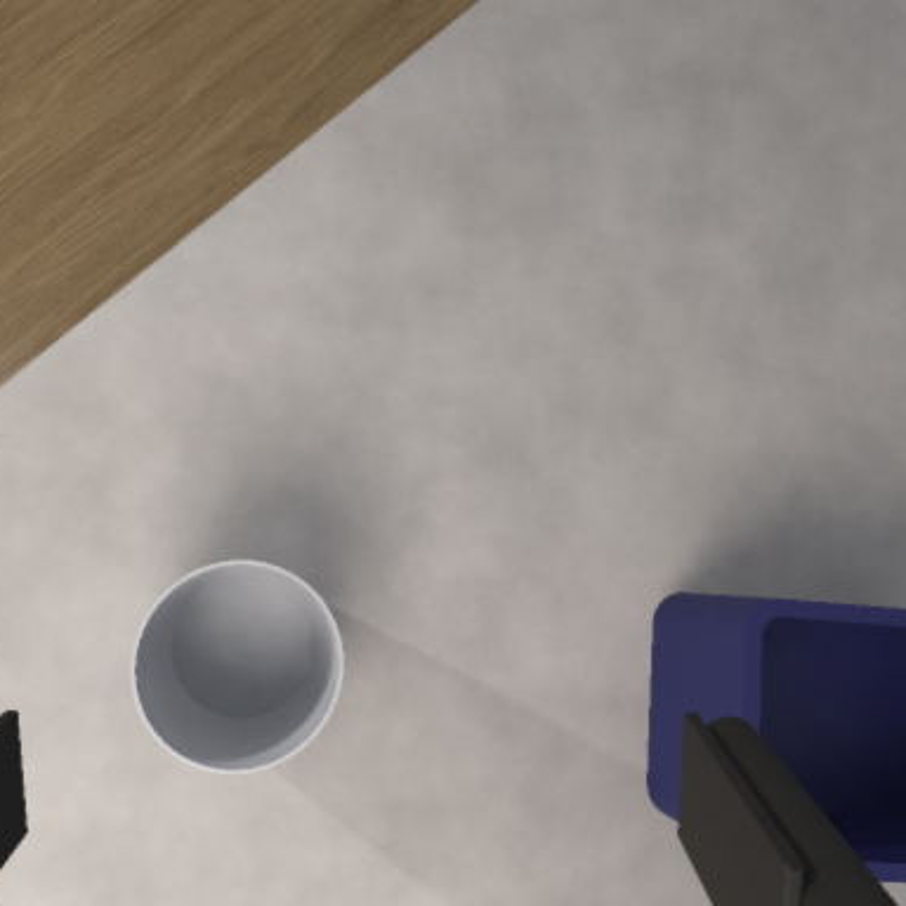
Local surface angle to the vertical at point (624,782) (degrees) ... 90 degrees
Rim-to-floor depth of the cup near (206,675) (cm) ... 9.3 cm
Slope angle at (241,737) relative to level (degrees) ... 85 degrees
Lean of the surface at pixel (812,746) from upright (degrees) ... 90 degrees
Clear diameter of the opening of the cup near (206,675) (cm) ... 8.9 cm
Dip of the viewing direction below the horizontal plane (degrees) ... 75 degrees
